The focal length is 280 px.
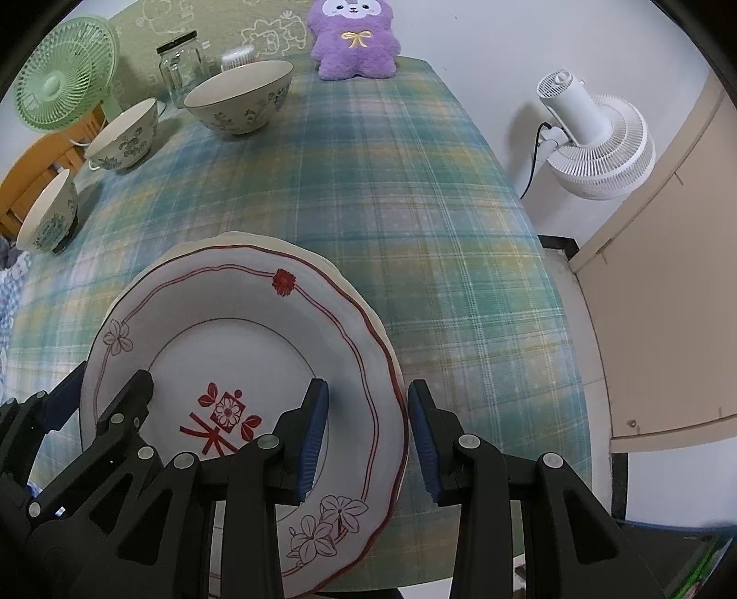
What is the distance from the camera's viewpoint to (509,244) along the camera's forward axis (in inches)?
8.18

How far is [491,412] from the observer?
160mm

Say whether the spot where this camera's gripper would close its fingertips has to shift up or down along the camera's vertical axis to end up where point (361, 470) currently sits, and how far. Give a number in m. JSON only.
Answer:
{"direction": "down", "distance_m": 0.025}

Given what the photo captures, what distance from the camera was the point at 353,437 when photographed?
110mm

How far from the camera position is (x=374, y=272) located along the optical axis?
0.635 ft

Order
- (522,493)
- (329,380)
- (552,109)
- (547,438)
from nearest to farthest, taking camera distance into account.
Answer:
1. (522,493)
2. (329,380)
3. (547,438)
4. (552,109)

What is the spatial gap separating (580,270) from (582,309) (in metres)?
0.180

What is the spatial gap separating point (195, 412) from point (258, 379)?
1.67 inches

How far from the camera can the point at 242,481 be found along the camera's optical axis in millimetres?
59

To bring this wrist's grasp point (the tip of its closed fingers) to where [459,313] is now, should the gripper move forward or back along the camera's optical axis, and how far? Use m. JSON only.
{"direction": "forward", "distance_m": 0.055}

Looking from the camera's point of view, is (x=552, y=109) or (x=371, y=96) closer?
(x=371, y=96)

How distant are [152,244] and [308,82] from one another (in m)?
0.333

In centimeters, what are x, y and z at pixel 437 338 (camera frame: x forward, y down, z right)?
(17.7, 1.4, 4.6)

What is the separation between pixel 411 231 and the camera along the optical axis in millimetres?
208

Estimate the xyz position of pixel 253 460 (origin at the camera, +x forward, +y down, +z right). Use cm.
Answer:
(6.7, 4.0, -3.1)

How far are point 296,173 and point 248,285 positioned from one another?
14.9 cm

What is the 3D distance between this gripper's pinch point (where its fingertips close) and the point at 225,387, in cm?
7.4

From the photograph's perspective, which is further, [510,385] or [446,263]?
[446,263]

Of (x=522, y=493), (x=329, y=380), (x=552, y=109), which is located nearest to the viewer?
(x=522, y=493)

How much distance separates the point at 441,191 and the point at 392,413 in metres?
0.199

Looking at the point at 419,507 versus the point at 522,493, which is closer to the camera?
the point at 522,493

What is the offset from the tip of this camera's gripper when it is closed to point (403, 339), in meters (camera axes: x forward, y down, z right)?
(0.047, -0.022, 0.022)

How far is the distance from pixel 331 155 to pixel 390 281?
0.150 m

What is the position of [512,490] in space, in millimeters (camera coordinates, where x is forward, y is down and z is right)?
(63, 50, 42)

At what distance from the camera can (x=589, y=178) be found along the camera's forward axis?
367mm

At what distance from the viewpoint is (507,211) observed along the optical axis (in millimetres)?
223

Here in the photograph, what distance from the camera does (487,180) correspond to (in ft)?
0.777
